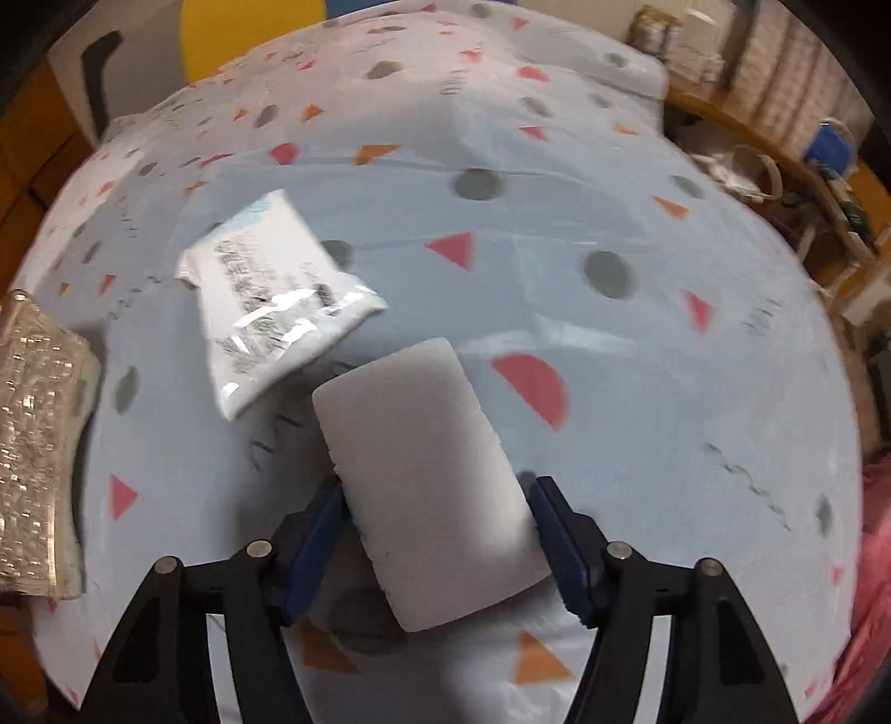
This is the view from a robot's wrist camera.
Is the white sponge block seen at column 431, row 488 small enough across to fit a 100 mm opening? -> yes
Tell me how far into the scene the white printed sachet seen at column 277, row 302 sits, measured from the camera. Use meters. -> about 0.14 m
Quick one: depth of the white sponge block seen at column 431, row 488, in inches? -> about 4 in
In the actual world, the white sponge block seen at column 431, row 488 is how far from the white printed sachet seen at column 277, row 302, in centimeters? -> about 10 cm
